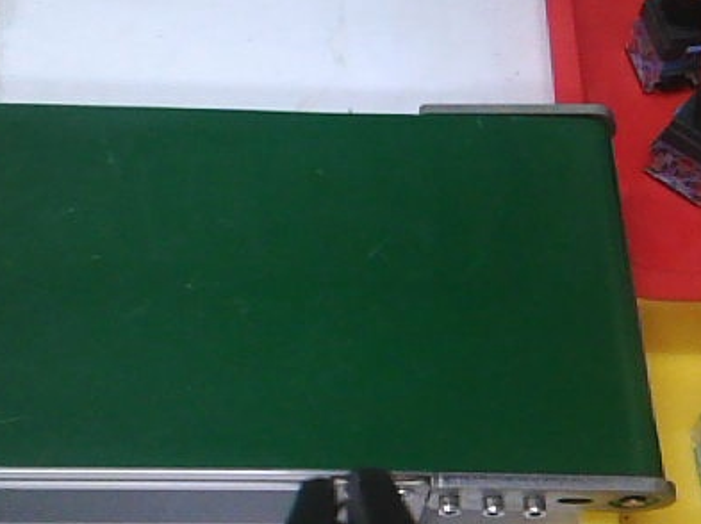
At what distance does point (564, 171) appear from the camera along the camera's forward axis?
344 millimetres

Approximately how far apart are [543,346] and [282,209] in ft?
0.356

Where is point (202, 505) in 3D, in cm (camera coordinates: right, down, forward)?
(-5.3, 8.7, 30.9)

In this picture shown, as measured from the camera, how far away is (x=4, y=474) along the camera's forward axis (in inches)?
11.13

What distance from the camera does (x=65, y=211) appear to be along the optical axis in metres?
0.330

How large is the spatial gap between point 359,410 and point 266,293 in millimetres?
55

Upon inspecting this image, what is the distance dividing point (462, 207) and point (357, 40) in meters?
0.168

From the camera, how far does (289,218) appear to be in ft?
1.087

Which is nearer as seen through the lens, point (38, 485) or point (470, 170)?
point (38, 485)

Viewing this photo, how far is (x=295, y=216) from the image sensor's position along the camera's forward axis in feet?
1.087

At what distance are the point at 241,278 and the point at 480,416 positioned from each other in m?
0.098

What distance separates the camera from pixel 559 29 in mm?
432

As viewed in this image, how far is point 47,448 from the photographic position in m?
0.285

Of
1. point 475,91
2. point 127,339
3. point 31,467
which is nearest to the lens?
point 31,467

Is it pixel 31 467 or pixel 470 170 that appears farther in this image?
pixel 470 170

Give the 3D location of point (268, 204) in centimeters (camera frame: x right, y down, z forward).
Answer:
(-3.1, -2.2, 33.4)

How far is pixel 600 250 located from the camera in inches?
12.90

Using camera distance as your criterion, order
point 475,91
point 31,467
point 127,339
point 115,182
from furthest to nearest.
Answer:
1. point 475,91
2. point 115,182
3. point 127,339
4. point 31,467

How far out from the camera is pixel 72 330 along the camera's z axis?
0.306 meters

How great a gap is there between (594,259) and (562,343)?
37mm

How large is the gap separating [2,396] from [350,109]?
0.744 feet

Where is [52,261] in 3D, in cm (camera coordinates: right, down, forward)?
(-10.8, 0.0, 31.9)

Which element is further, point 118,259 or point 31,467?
point 118,259
